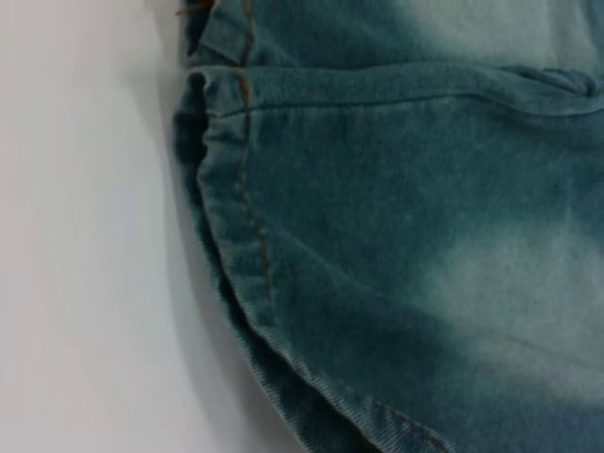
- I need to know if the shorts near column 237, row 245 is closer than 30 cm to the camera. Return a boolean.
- True
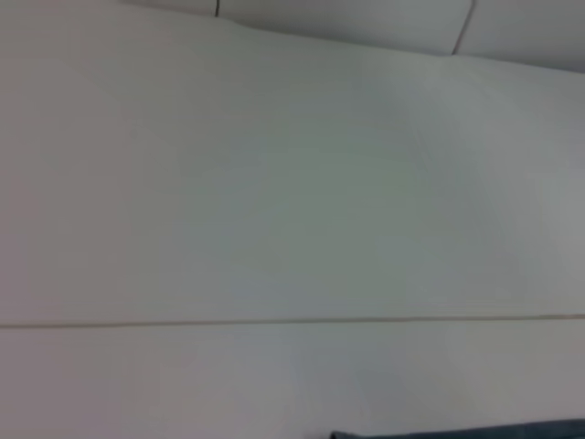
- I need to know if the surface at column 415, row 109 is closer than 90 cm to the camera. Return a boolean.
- True
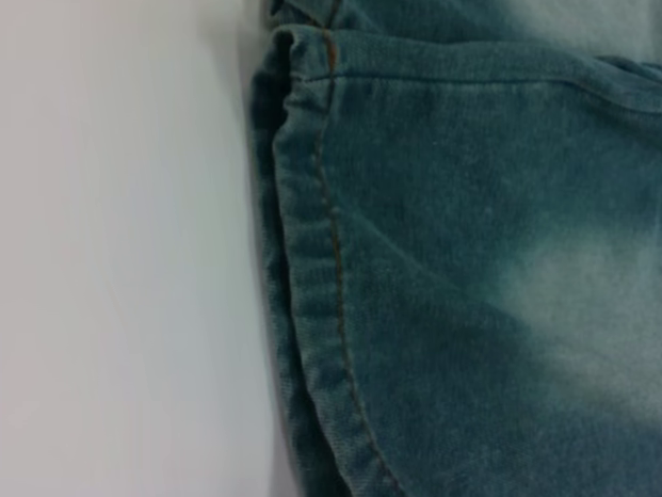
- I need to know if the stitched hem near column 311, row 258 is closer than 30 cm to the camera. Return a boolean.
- True
